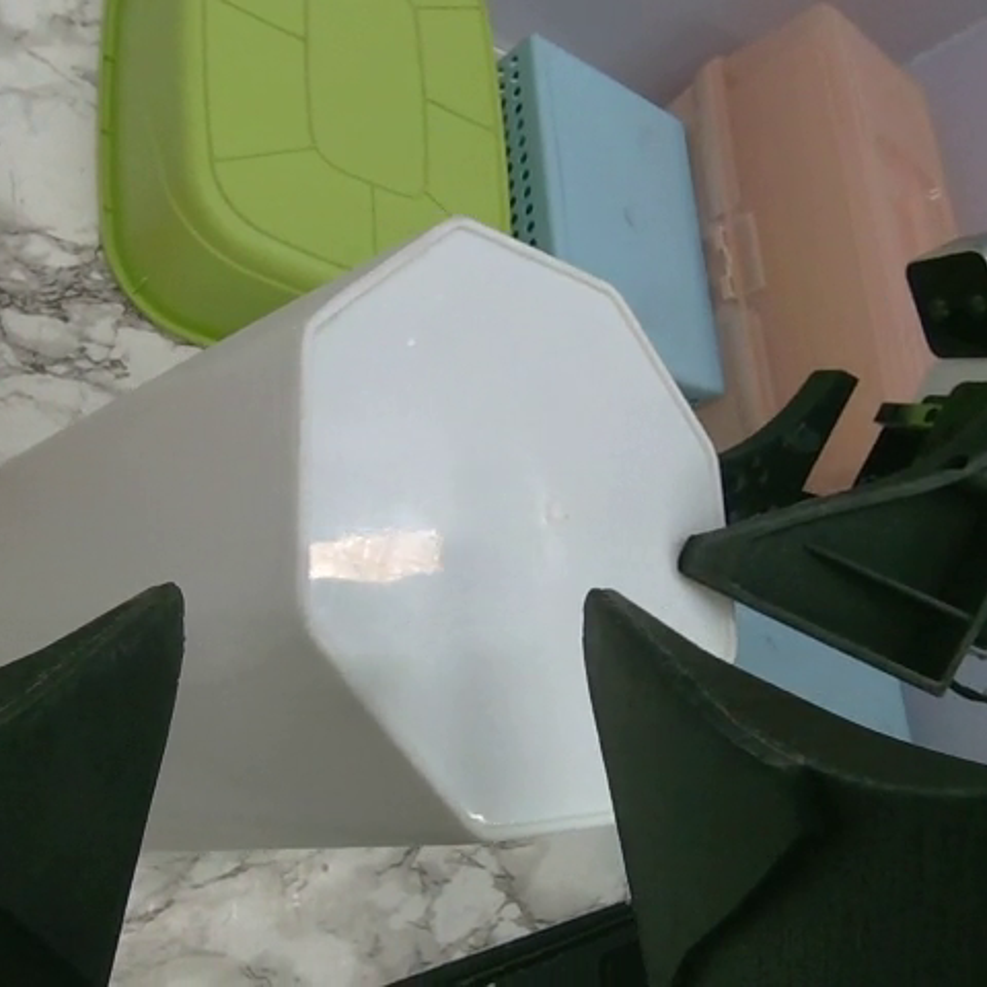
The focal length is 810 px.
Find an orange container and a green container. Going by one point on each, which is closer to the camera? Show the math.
Orange container: at (815, 159), depth: about 63.9 cm
Green container: at (284, 138), depth: about 45.3 cm
Depths: 45.3 < 63.9
Closer: green container
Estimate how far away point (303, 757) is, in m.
0.184
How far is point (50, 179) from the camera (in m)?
0.449
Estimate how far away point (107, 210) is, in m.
0.459
